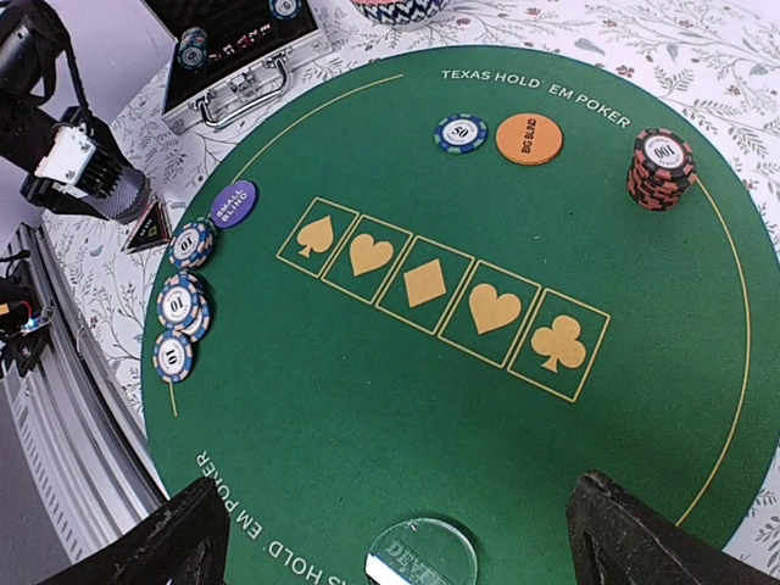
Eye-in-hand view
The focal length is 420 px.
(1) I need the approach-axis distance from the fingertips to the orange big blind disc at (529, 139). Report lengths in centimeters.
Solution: 23.1 cm
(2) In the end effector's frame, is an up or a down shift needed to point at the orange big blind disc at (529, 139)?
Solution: Up
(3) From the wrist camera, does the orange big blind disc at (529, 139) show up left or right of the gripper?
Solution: Right
